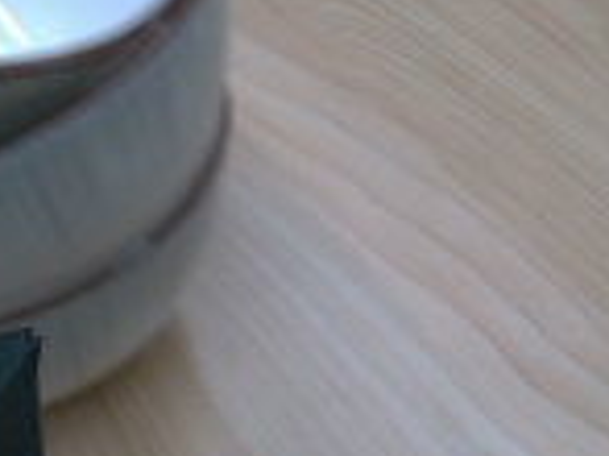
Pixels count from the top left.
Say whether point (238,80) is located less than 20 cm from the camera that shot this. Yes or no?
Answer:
no
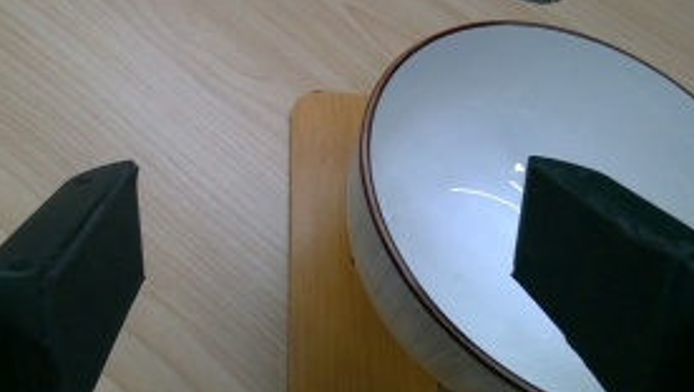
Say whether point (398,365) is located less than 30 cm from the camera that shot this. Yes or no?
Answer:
yes
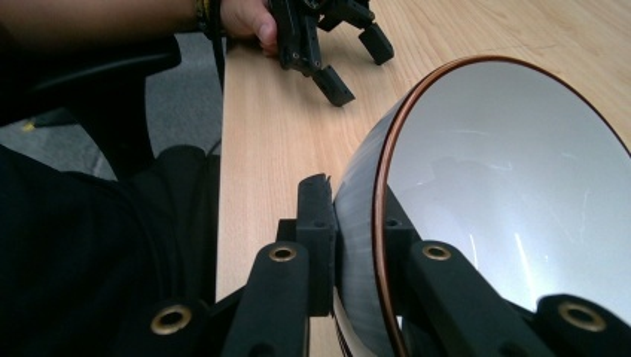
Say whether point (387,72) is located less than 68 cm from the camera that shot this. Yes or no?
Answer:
yes
